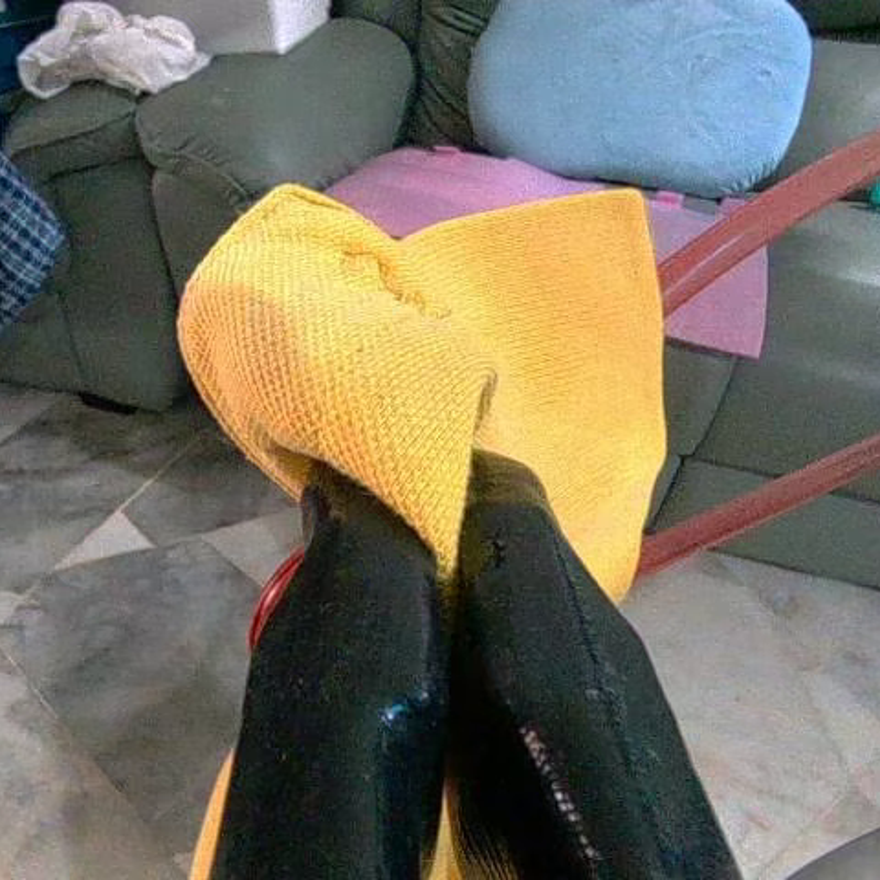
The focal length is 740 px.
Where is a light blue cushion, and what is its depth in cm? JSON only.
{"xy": [638, 81], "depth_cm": 102.1}
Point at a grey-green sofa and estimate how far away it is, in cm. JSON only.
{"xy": [233, 167], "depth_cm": 91.1}
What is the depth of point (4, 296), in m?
0.768
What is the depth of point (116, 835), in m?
0.800
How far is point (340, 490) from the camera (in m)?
0.077
